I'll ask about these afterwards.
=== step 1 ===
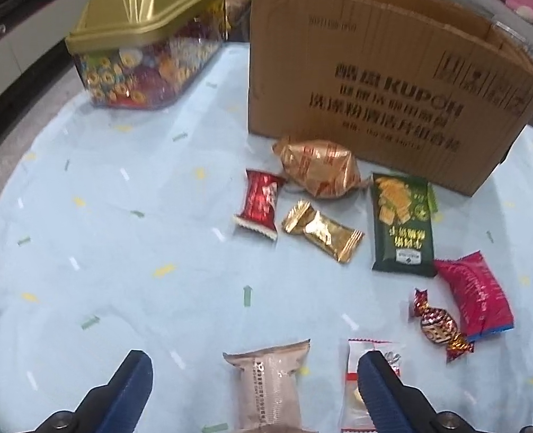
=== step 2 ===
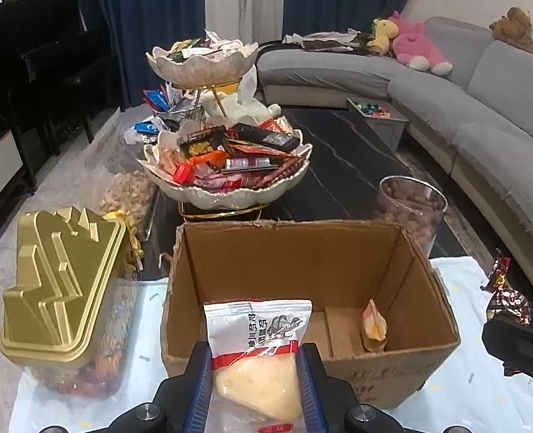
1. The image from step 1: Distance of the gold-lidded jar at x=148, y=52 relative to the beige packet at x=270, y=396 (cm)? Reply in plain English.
approx 31.1 cm
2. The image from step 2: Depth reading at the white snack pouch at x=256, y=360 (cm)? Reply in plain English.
That's 11.1 cm.
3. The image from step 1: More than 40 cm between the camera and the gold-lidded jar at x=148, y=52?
no
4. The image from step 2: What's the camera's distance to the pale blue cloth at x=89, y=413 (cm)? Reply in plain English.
28.4 cm from the camera.
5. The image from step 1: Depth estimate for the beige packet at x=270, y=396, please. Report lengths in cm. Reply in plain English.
About 15.3 cm from the camera.
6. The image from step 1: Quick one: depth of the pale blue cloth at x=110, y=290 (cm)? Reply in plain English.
It's roughly 21.1 cm from the lens.
